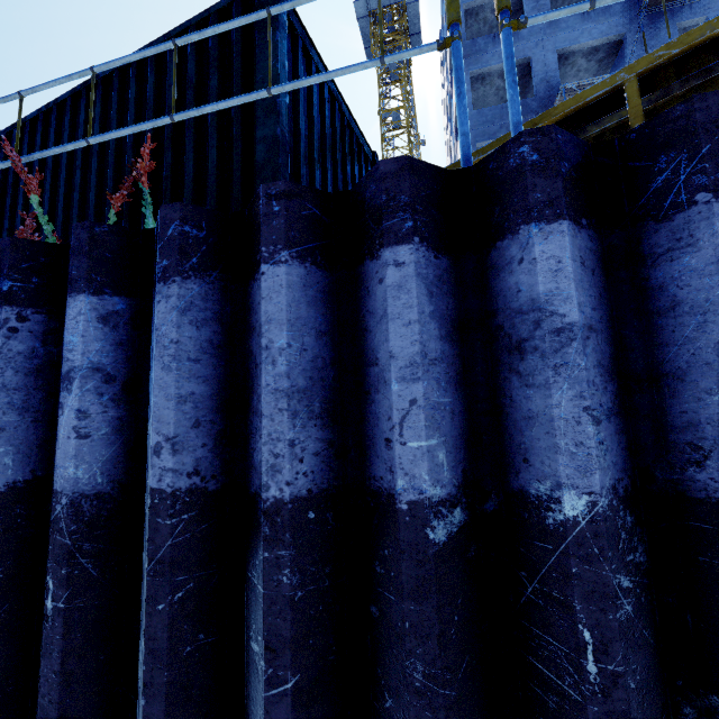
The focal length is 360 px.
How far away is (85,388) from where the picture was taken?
161 centimetres

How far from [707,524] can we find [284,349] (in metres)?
1.45

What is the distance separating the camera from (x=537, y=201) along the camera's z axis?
1208 millimetres

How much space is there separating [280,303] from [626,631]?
151cm

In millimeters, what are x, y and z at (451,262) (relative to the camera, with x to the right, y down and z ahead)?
(350, -372, 1376)

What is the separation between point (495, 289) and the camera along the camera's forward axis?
1.31 m

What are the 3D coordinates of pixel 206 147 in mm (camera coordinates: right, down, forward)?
(-1292, -1784, 3029)

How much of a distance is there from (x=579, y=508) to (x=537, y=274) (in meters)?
0.73

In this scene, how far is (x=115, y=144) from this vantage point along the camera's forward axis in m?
3.47

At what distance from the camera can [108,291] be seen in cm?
170

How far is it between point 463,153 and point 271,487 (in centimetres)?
163

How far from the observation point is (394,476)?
1.22 meters

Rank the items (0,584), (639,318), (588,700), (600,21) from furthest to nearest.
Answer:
1. (600,21)
2. (0,584)
3. (639,318)
4. (588,700)

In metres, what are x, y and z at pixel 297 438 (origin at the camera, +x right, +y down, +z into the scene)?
(-0.23, 0.30, 1.34)

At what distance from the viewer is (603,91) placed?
9.76 feet

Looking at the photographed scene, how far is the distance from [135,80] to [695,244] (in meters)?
4.60

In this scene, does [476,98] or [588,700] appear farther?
[476,98]

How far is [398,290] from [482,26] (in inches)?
1083

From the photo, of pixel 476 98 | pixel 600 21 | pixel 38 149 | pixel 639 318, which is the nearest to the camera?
pixel 639 318

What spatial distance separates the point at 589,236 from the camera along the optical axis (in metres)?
1.24

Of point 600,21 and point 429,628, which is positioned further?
point 600,21

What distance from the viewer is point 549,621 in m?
1.10

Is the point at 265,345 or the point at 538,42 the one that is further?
the point at 538,42
